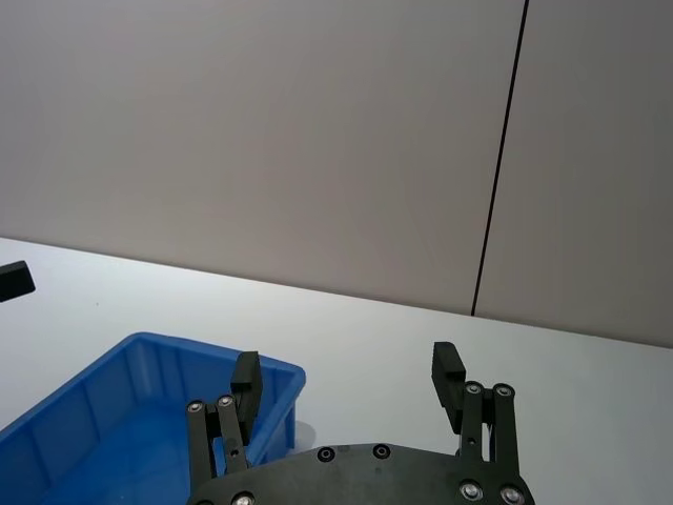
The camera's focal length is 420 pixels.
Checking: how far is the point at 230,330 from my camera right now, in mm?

It's 520 mm away.

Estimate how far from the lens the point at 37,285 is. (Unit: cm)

About 60 cm.

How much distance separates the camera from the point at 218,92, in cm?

It's about 56 cm away.

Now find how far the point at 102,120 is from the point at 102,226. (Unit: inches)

Approximately 7 in.

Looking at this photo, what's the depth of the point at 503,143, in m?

Estimated at 0.48 m.

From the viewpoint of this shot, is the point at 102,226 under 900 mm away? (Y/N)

Y.

